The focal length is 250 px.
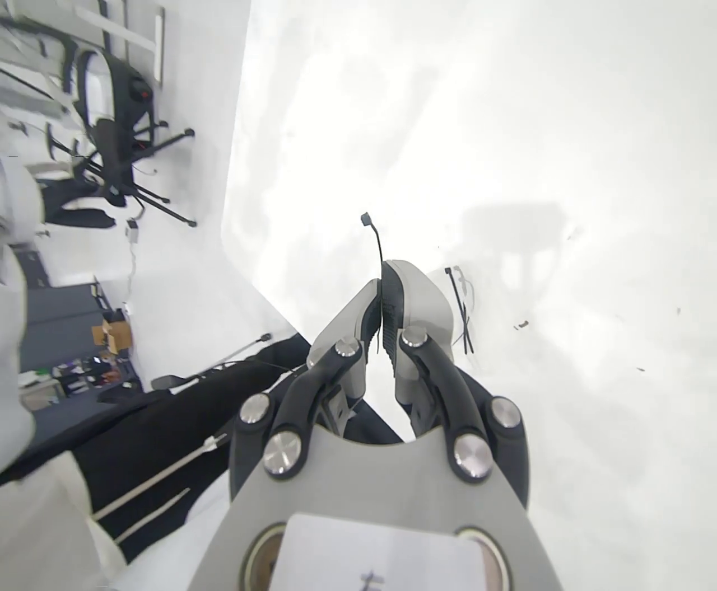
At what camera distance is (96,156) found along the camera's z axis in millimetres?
1791

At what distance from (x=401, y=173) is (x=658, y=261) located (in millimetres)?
203

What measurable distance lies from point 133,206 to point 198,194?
137.7cm

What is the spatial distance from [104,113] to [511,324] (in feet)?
9.23

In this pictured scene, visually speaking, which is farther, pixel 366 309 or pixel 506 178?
pixel 506 178

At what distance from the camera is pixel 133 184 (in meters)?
1.77

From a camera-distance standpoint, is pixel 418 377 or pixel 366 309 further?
pixel 366 309

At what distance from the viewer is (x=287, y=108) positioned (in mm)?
317

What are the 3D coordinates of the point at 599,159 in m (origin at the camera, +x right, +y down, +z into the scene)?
(0.148, -0.079, 0.169)

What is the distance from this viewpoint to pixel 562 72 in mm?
172

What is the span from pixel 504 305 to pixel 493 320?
0.059 feet

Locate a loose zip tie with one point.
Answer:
(459, 304)

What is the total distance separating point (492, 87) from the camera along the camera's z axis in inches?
7.69

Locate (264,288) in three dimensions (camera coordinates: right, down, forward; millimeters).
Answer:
(-193, 20, 415)

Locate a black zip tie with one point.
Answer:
(366, 219)

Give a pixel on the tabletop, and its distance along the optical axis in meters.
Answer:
[503, 141], 0.197 meters

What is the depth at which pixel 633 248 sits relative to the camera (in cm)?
16.7

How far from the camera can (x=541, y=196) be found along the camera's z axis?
0.620ft

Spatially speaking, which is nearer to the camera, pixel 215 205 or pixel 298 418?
pixel 298 418

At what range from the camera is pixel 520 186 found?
195mm
